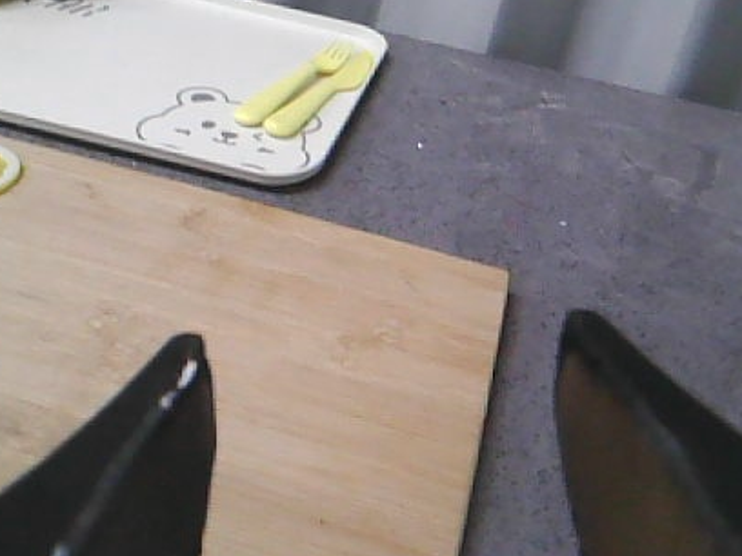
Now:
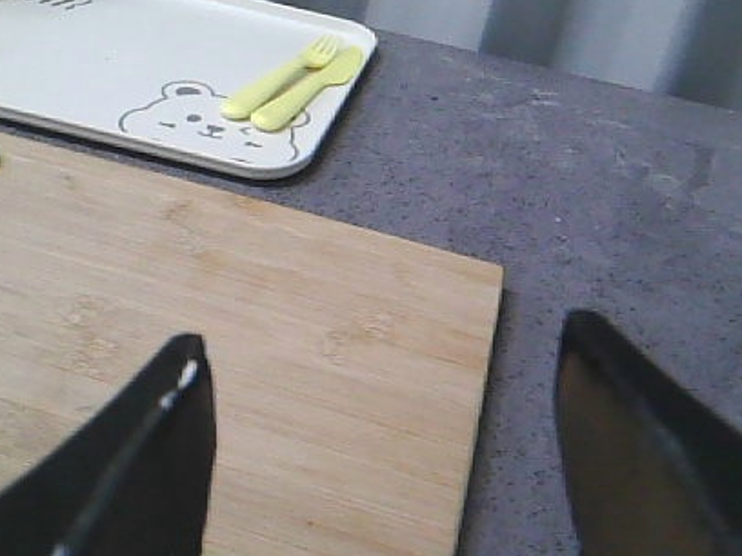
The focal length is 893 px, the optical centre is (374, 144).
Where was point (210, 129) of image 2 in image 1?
[224, 136]
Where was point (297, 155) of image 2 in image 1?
[308, 161]
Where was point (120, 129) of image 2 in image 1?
[137, 137]
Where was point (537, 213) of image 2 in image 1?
[543, 217]
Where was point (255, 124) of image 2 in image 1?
[267, 130]
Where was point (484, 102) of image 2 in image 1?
[492, 106]
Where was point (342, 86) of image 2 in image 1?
[354, 91]
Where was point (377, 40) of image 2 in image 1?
[387, 45]
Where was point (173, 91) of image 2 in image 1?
[188, 98]
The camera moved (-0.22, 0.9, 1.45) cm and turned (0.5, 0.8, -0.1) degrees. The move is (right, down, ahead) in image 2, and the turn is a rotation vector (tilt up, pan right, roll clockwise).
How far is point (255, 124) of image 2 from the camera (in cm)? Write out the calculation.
In image 1: (267, 130)
Lens distortion: small
Corrected for the turn = (267, 130) rotated by (-0.5, -0.8, 0.1) degrees = (254, 138)
Disparity in y = 138 − 124 = 14 px
Pixels from centre = 138 − 144 = -6 px
Depth = (focal length × move down − pixels from centre × move ahead) / disparity = (893 × 0.9 − (-6) × 1.45) / 14 = (803.7 − (-8.7)) / 14 = 812.4 / 14 = 58.0 cm
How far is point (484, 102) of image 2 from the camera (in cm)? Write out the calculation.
In image 1: (492, 106)
Lens distortion: small
Corrected for the turn = (492, 106) rotated by (-0.5, -0.8, 0.1) degrees = (479, 114)
Disparity in y = 114 − 102 = 12 px
Pixels from centre = 114 − 144 = -30 px
Depth = (focal length × move down − pixels from centre × move ahead) / disparity = (893 × 0.9 − (-30) × 1.45) / 12 = (803.7 − (-43.5)) / 12 = 847.2 / 12 = 70.6 cm
